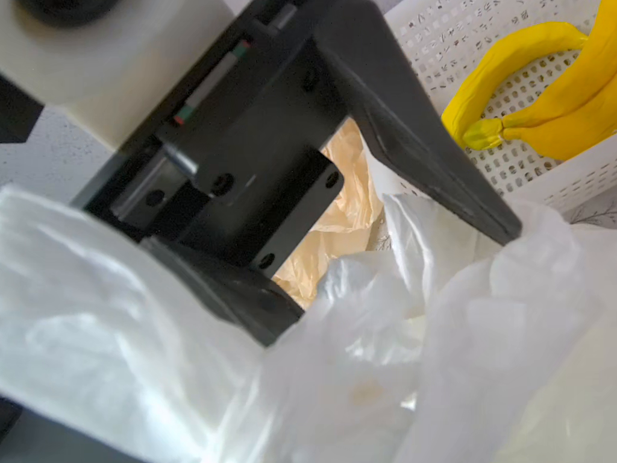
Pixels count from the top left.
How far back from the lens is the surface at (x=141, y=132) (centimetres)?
12.9 cm
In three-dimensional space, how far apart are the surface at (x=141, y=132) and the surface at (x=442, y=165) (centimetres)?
8.5 cm
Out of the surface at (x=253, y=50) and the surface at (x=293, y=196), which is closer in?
the surface at (x=253, y=50)
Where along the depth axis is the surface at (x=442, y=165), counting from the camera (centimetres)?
10.7 cm
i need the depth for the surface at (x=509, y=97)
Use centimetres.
38.7 cm
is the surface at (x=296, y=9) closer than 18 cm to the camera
yes
